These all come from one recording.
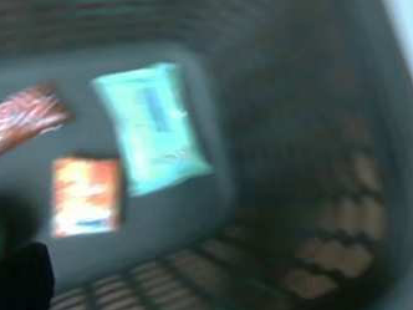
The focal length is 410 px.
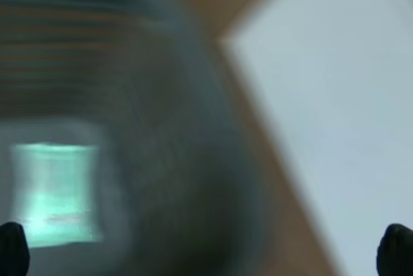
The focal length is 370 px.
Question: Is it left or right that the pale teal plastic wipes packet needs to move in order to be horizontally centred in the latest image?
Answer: right

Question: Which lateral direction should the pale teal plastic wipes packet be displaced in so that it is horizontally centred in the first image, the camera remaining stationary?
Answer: right

